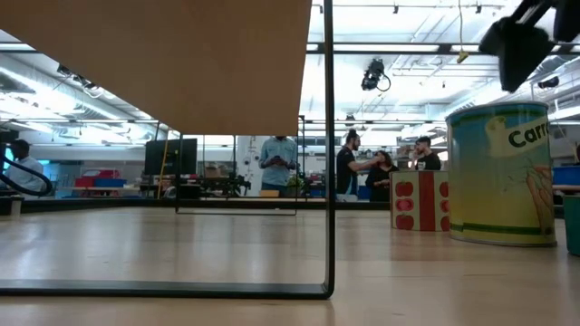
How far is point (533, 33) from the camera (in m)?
0.298
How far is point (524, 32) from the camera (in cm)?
30.1
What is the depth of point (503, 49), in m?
0.299
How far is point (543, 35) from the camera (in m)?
0.312
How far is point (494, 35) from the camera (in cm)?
30.8
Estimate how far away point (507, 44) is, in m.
0.296
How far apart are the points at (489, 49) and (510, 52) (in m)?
0.038
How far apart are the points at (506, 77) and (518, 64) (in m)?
0.020
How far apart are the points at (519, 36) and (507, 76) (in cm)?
5.4
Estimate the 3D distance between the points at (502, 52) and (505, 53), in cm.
0.9
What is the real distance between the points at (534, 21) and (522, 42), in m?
0.020
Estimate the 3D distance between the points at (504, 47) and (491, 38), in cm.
2.2
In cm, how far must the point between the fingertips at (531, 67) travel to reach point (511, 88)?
3.6
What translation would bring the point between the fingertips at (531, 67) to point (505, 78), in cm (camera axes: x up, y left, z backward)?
0.1, -0.5, -3.7
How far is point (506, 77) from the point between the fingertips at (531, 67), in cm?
3.7
